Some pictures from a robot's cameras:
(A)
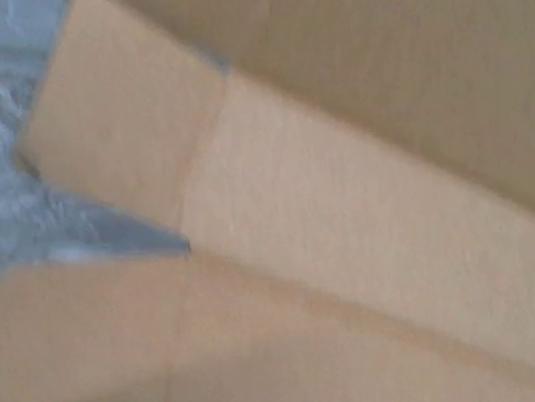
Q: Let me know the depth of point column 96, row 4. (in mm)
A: About 141 millimeters
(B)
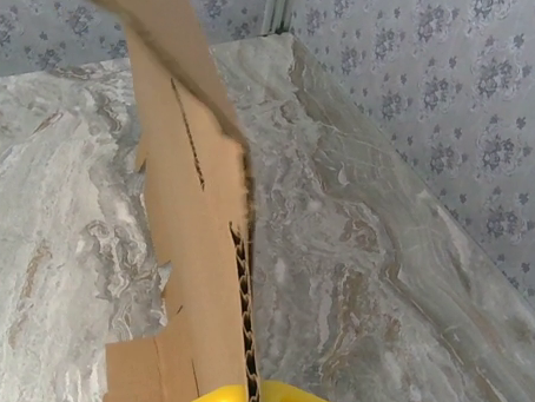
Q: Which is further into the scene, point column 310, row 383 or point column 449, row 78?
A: Point column 449, row 78
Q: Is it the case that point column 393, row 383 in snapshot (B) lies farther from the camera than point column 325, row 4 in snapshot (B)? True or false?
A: False
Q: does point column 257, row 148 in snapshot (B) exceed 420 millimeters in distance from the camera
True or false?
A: True
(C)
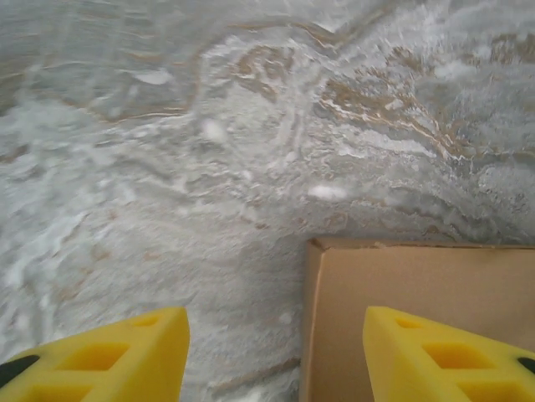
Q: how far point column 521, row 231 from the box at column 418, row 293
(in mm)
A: About 112 millimeters
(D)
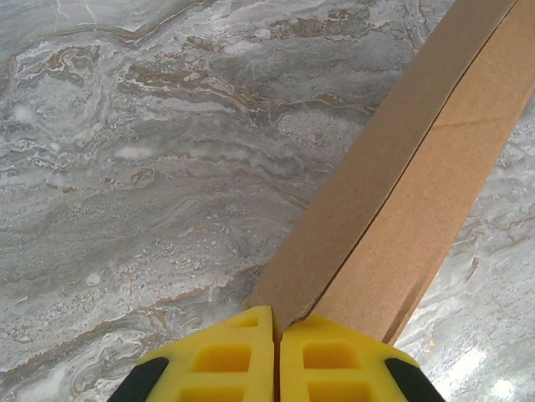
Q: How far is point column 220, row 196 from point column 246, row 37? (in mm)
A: About 181 millimeters
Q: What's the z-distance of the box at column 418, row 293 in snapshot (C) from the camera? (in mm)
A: About 279 millimeters
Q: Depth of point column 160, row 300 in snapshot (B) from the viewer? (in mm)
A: About 471 millimeters
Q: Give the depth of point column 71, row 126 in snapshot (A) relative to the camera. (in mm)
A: About 143 millimeters
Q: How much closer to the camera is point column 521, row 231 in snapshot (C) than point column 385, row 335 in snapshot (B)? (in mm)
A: 198 millimeters
